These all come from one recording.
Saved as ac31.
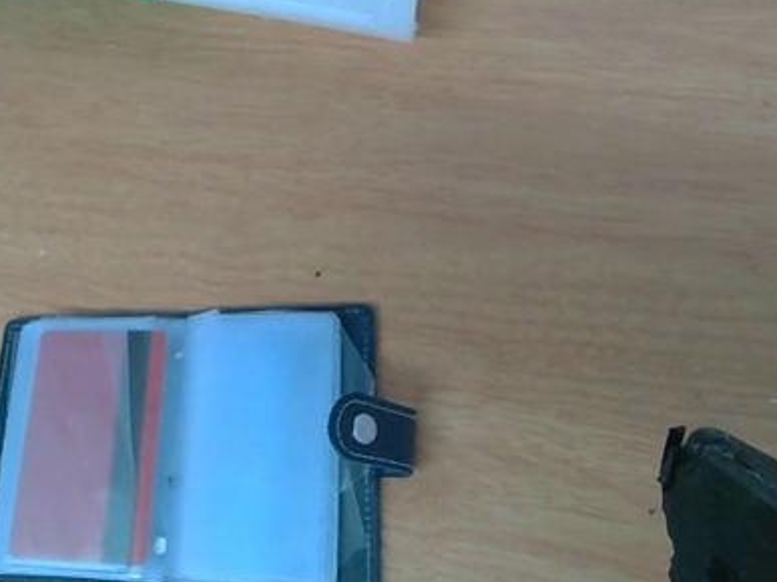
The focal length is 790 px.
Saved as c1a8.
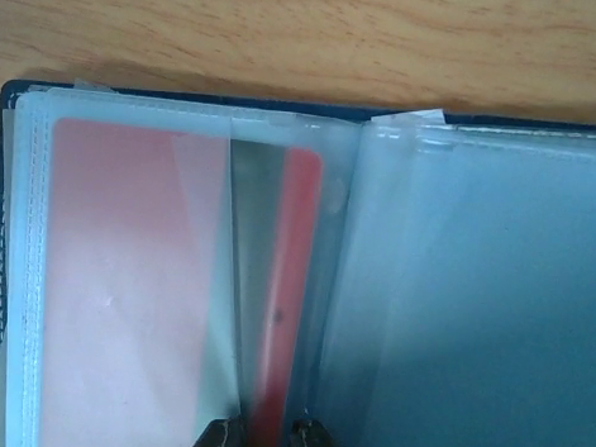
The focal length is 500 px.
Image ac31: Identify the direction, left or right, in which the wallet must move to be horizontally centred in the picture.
Right.
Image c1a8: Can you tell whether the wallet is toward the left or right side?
Right.
